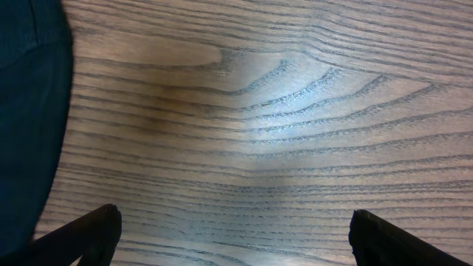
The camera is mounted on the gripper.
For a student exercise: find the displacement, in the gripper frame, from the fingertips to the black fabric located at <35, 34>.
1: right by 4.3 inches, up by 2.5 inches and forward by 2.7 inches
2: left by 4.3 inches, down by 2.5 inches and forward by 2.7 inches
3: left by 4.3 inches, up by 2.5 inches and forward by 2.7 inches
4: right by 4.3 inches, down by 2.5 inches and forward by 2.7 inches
3
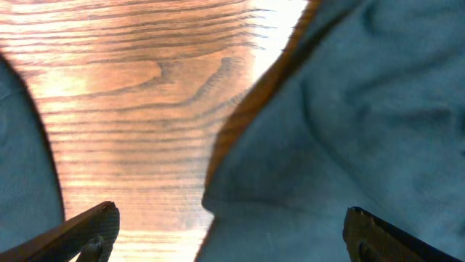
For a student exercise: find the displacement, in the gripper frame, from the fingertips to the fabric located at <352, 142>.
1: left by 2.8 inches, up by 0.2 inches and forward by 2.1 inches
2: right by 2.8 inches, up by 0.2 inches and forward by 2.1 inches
2
